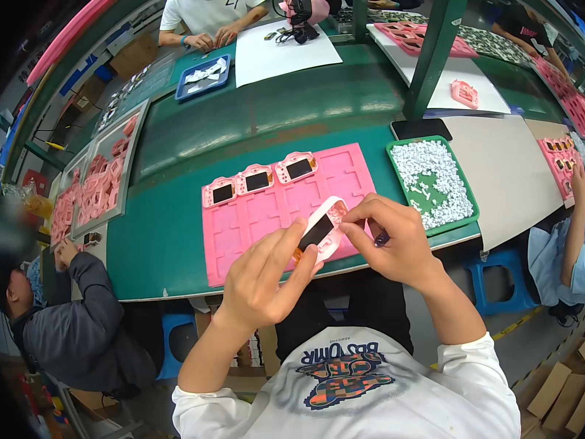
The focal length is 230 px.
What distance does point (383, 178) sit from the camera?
43.2 centimetres

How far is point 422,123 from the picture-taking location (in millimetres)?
457

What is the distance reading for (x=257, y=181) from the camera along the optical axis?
473 millimetres

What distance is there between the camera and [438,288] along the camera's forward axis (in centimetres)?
23.0

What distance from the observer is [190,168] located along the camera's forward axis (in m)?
0.542

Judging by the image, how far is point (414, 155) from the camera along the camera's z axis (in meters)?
0.422

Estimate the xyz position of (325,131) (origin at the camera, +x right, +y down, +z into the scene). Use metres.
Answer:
(0.072, -0.206, 0.491)

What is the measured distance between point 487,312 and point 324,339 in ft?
3.480

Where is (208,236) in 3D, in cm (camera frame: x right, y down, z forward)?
(-18.2, 3.5, 46.2)

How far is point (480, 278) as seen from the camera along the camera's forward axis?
2.735ft

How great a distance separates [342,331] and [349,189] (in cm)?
33.1

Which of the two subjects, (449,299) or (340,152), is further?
(340,152)

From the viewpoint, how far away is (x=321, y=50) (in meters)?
0.621

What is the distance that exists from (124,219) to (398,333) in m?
0.851

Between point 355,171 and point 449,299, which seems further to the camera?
point 355,171

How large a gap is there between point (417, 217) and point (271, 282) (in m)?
0.164

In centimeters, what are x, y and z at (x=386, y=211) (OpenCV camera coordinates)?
(9.4, -0.9, 21.1)

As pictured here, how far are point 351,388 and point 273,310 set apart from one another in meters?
0.186

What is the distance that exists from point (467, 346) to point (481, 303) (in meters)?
0.938

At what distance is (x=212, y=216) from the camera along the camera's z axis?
1.551 ft
